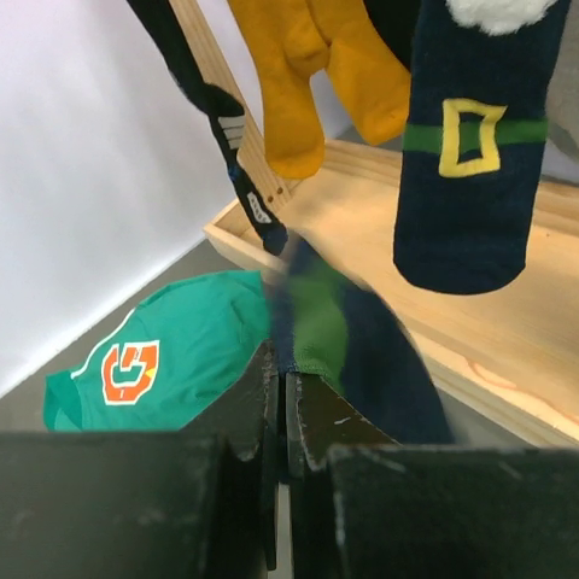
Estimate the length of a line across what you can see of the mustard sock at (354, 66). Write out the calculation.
Physical span ≈ 6.4 cm
Opposite edges: (331, 80), (387, 47)
Apparent span = √((387 - 331)² + (80 - 47)²) = 65 px
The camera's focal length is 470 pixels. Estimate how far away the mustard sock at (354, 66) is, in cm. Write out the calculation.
Depth = focal length × physical span / apparent span = 470 × 6.4 / 65 = 46.3 cm
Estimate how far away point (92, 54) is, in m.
0.618
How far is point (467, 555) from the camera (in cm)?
2.9
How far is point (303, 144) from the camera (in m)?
0.555
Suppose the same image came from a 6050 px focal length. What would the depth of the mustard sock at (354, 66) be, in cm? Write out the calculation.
Depth = focal length × physical span / apparent span = 6050 × 6.4 / 65 = 595.7 cm
